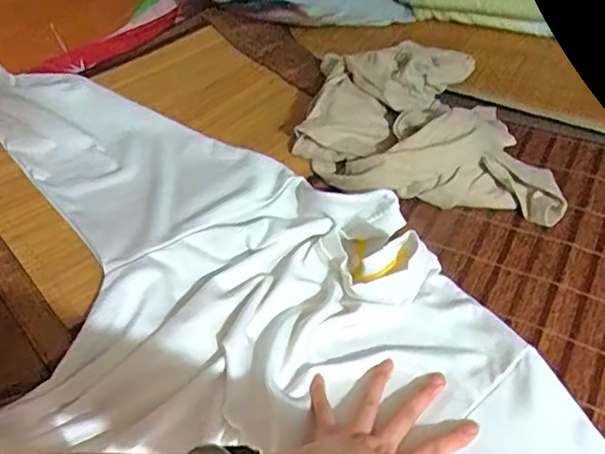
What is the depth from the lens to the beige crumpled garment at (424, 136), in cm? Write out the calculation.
Edges: (291, 152), (566, 200)
Physical size across the line of sight ≈ 35.7 cm
Size in pixels = √((566 - 291)² + (200 - 152)²) = 279 px
Focal length ≈ 560 px
Distance from the camera = focal length × physical size / size in pixels = 560 × 35.7 / 279 = 71.7 cm
